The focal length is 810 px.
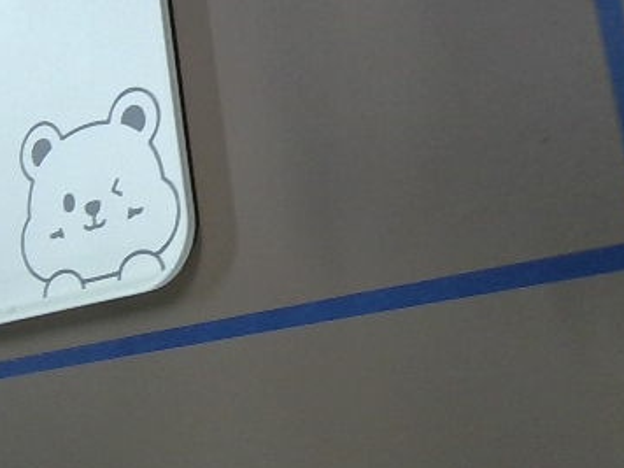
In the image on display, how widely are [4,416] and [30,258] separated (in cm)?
9.4

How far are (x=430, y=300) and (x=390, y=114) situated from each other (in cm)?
8.4

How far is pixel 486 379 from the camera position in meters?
0.330

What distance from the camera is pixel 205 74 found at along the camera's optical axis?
1.357ft

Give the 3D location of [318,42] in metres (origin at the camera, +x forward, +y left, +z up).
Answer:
(0.381, -0.003, 0.089)

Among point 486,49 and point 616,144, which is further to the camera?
point 486,49

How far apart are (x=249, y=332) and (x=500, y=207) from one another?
13.4 cm

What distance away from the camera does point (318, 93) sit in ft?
1.244

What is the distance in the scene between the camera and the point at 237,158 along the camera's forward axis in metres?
0.400

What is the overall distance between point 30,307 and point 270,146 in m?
0.179

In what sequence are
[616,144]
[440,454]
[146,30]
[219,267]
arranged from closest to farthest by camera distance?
[616,144]
[440,454]
[219,267]
[146,30]

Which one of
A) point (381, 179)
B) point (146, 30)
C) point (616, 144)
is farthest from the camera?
point (146, 30)

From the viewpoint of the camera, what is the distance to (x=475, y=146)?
0.339m

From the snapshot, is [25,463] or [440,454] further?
[25,463]

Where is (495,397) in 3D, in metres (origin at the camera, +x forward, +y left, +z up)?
(0.327, -0.074, -0.066)

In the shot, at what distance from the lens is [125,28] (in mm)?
443

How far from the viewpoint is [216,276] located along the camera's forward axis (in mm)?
401

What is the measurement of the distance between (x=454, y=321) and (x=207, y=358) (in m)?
0.130

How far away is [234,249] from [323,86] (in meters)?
0.090

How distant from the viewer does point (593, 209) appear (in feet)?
1.030

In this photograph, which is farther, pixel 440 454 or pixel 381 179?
pixel 381 179

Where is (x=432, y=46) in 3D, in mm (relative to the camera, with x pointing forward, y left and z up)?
(353, -52, 81)

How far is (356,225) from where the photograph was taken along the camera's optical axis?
0.364 m
